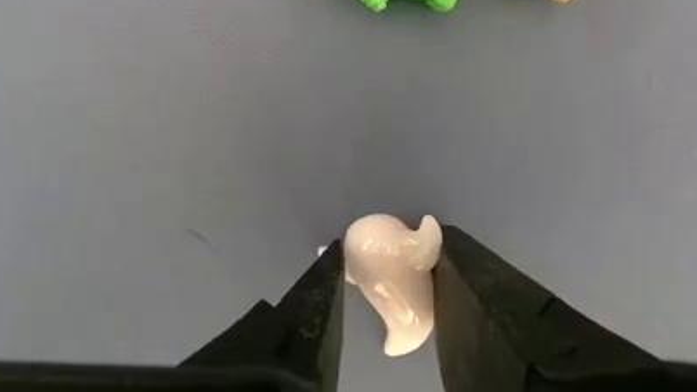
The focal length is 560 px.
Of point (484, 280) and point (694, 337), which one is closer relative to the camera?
point (484, 280)

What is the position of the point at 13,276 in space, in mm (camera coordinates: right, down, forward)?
(-70, 17, 113)

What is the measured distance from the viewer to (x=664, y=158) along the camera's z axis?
11.1 cm

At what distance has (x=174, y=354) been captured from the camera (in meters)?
0.120

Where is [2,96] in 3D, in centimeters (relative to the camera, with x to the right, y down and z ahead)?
(-6.6, -1.9, 10.1)

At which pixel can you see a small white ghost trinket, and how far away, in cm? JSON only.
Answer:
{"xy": [390, 280], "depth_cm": 10.3}

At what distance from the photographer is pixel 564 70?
0.343 feet

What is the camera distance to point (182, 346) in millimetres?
120

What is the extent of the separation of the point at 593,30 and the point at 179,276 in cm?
9.3

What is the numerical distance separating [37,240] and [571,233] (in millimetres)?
107

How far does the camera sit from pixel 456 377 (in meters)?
0.081

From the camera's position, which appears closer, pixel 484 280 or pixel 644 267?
pixel 484 280

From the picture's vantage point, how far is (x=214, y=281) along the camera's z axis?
0.115m

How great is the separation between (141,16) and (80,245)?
4.8 centimetres

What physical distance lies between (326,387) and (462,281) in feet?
0.083

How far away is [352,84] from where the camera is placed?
0.340ft

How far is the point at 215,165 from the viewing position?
10.7 cm
